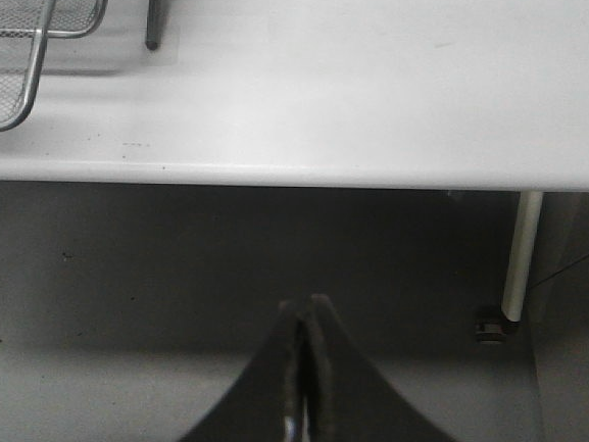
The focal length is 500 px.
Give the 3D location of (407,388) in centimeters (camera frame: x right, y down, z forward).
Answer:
(23.4, 34.5, 105.7)

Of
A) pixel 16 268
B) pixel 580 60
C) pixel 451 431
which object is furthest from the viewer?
pixel 16 268

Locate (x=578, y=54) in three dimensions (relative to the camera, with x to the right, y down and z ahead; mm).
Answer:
(234, -137, 412)

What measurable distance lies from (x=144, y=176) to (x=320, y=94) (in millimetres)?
152

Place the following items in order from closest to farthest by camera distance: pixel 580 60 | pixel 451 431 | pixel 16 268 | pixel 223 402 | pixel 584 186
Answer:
pixel 223 402, pixel 584 186, pixel 580 60, pixel 451 431, pixel 16 268

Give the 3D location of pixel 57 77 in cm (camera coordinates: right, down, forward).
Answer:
(-19.2, -11.7, 40.9)

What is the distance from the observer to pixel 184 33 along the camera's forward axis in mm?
424

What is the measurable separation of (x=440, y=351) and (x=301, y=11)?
85.1 cm

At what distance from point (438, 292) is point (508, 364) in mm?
199

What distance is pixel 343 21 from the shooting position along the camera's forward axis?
1.400 ft

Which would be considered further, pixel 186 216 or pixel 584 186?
pixel 186 216

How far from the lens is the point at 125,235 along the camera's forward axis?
1178 mm

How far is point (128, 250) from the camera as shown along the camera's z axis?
45.95 inches

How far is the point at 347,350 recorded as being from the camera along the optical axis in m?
0.087

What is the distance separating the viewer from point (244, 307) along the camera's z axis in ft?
3.674

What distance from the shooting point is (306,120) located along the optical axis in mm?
393

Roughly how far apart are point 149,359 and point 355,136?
861mm

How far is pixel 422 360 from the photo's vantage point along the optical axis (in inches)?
42.35

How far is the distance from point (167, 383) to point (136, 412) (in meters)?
0.081

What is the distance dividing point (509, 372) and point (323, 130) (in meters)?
0.881

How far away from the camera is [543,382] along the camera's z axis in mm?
980

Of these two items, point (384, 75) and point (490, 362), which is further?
point (490, 362)

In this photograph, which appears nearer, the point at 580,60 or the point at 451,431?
the point at 580,60
